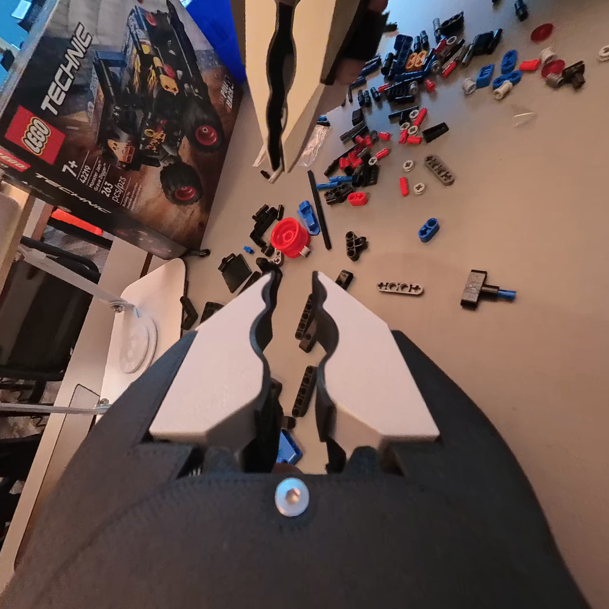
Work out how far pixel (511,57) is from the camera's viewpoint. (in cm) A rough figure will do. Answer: It's about 20cm away.
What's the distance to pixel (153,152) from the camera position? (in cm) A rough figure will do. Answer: Close to 29cm.
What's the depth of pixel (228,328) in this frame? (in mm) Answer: The depth is 95mm.
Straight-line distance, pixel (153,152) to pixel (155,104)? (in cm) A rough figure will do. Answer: approx 5cm
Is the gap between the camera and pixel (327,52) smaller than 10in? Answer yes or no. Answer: yes
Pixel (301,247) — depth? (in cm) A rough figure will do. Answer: I'd say 25cm.
